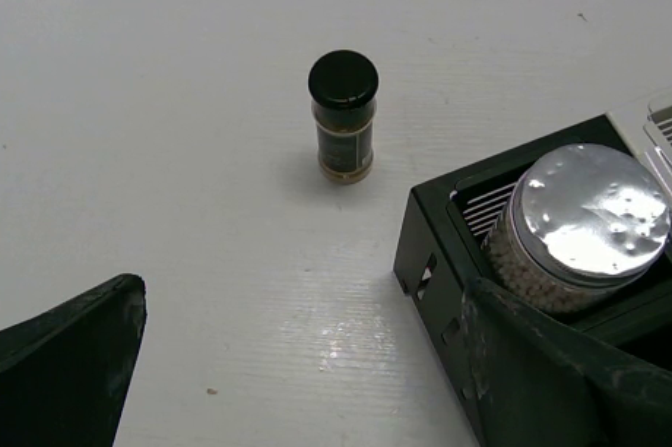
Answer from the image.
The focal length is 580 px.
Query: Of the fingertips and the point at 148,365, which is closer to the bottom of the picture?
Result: The point at 148,365.
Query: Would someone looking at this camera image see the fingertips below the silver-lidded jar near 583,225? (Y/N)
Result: Y.
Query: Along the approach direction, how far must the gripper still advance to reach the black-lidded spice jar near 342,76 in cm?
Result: About 19.5 centimetres.
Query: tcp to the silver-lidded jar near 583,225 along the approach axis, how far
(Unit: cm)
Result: About 5.6 centimetres.
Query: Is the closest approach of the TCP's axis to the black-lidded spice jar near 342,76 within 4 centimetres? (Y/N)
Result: N.
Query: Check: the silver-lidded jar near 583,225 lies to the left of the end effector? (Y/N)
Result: N.
